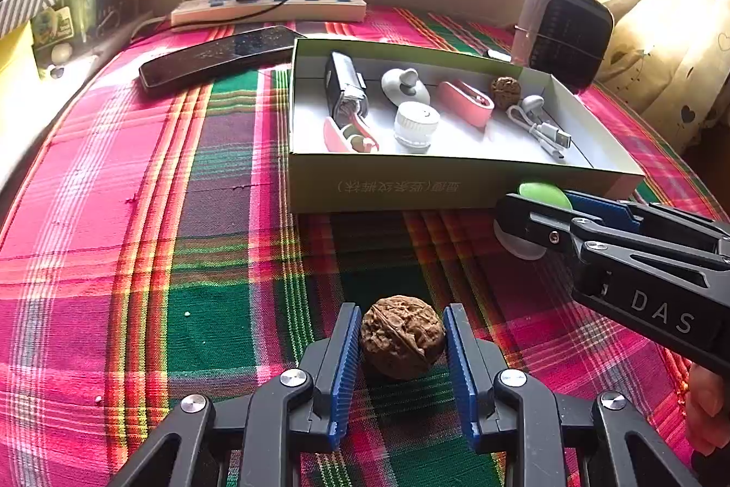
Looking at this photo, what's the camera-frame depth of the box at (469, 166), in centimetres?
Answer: That's 15.1 cm.
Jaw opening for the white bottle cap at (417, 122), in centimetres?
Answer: 2.5 cm, roughly.
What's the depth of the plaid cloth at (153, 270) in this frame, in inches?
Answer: About 4.6 in.
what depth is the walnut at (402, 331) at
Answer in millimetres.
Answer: Roughly 103 mm.
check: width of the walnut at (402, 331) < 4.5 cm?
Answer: yes
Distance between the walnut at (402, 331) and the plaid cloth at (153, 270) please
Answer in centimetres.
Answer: That's roughly 11.0 cm.
